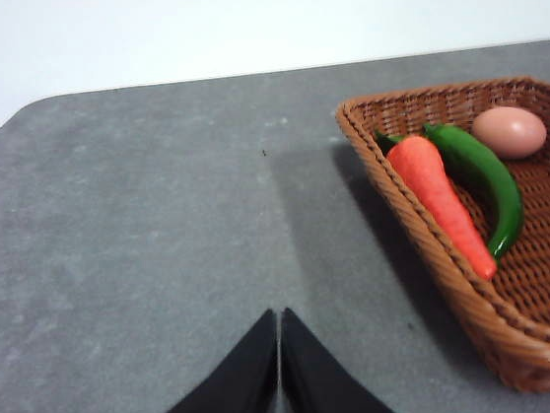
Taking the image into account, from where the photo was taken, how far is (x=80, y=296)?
31.8cm

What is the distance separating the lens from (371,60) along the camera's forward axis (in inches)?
28.40

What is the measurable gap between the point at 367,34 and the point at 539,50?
0.262 m

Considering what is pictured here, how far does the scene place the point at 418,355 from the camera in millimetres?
250

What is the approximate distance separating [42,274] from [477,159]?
342 millimetres

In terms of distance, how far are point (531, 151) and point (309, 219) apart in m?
0.197

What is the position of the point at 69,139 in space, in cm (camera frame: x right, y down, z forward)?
(-25.6, -8.4, 56.5)

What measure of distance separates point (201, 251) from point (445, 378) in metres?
0.192

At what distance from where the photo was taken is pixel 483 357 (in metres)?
0.235

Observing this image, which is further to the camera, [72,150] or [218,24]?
[218,24]

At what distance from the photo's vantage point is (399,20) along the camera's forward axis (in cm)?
70.1

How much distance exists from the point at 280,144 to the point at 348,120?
13.6 centimetres

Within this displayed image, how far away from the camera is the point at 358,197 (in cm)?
39.0

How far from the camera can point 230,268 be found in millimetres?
327

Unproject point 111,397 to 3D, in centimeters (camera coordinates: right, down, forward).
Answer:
(-8.9, 10.5, 24.6)

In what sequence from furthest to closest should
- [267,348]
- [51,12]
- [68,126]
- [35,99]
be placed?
[35,99], [51,12], [68,126], [267,348]

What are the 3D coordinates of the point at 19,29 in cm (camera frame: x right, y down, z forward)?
(-36.8, -25.6, 65.5)

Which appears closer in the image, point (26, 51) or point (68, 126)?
point (68, 126)

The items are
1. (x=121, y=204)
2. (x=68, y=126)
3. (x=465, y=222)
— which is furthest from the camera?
(x=68, y=126)

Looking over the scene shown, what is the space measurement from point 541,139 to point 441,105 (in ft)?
0.291

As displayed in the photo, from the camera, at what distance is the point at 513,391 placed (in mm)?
227

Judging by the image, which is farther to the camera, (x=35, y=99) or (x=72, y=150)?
(x=35, y=99)

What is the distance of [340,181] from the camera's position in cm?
41.6
